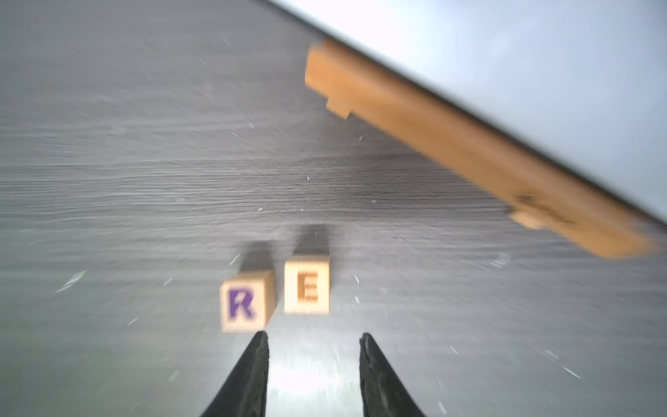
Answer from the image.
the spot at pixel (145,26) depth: 0.205 meters
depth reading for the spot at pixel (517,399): 0.174 meters
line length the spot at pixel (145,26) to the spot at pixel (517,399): 0.414 meters
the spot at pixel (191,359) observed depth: 0.194 meters
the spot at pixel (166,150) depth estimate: 0.200 meters
